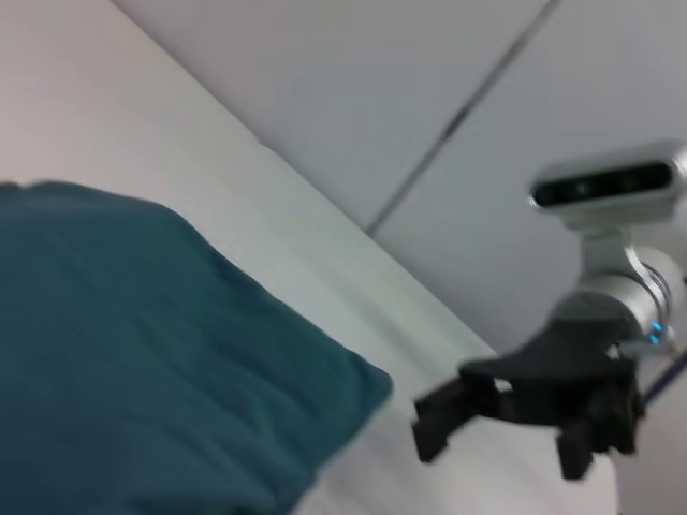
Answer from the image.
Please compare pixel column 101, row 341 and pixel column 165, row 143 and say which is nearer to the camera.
pixel column 101, row 341
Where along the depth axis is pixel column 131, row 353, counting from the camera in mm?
341
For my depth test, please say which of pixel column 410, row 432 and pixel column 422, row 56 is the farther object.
pixel column 422, row 56
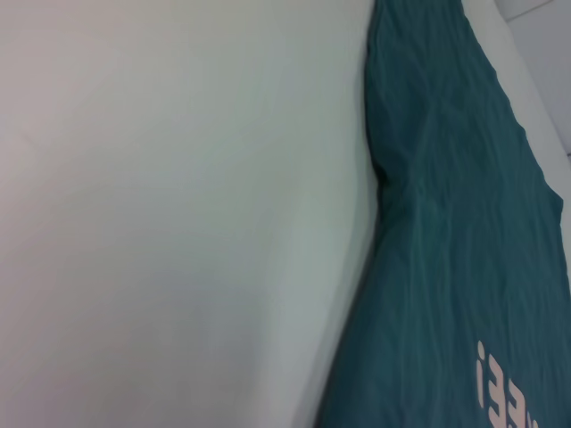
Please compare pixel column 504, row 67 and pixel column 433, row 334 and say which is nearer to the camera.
pixel column 433, row 334
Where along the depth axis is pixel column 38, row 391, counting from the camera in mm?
132
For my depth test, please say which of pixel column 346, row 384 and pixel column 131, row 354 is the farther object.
pixel column 346, row 384
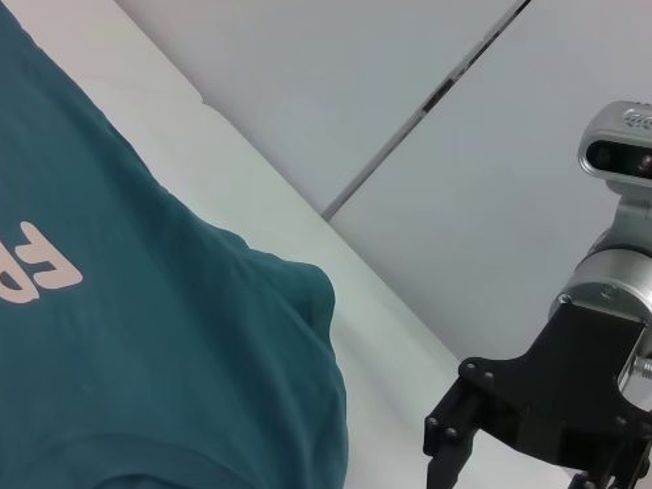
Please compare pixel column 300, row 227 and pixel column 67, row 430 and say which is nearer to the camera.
pixel column 67, row 430
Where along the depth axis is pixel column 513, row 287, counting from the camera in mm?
827
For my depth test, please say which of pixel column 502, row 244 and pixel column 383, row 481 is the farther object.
pixel column 502, row 244
